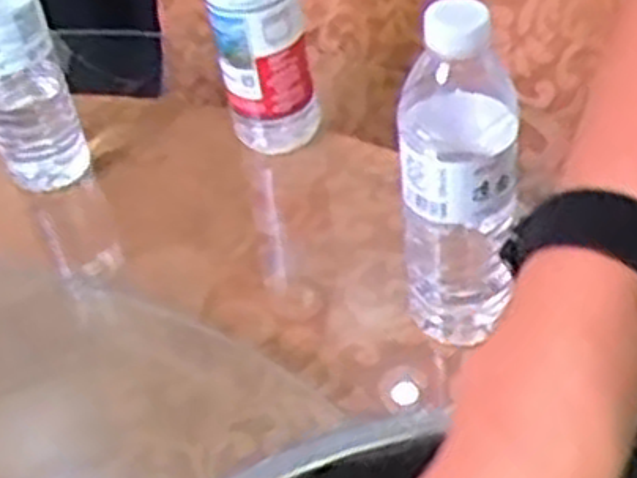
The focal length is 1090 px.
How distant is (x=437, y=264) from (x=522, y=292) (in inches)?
10.96

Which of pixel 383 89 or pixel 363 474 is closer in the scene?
pixel 363 474

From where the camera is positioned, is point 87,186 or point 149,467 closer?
point 149,467

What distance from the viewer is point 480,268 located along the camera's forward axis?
62.0cm

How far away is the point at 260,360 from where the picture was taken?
2.202 ft

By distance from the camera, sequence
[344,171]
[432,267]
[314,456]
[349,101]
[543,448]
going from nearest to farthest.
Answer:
1. [543,448]
2. [314,456]
3. [432,267]
4. [344,171]
5. [349,101]

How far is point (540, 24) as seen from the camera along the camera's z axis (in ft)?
2.66

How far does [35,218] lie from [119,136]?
8.9 centimetres

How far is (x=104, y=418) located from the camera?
645mm

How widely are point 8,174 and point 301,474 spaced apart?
48.3cm

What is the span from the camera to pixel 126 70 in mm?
1360

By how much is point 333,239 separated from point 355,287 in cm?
5.5

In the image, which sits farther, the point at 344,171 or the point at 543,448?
the point at 344,171

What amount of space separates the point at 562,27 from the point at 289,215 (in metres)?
0.24

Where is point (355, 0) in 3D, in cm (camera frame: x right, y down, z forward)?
(2.9, -18.3, 84.5)

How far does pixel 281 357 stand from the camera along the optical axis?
671 mm

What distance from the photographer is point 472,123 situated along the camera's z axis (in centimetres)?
58.5

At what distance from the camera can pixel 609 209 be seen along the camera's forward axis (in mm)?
353

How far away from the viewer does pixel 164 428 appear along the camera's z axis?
0.64 metres

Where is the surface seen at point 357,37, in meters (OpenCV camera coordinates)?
(0.030, -0.155, 0.844)

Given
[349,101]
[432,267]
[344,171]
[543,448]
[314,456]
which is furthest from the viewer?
[349,101]

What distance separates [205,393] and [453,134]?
0.22 metres

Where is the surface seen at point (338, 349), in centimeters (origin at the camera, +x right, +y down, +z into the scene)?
(1.2, 6.8, 67.4)
